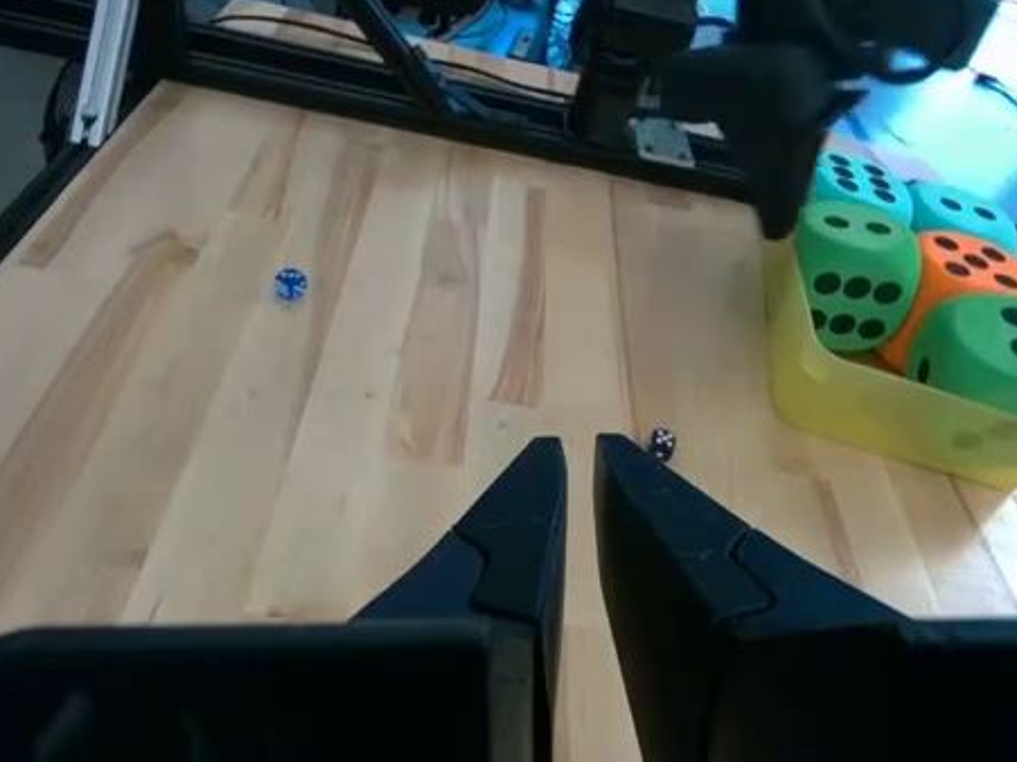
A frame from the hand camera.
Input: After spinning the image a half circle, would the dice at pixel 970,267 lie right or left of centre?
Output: left
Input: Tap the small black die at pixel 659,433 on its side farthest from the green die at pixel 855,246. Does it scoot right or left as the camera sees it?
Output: right
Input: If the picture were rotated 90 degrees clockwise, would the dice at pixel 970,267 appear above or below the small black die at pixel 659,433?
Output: below
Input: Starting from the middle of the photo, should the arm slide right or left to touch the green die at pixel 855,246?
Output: right
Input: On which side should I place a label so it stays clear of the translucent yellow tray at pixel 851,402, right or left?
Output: left
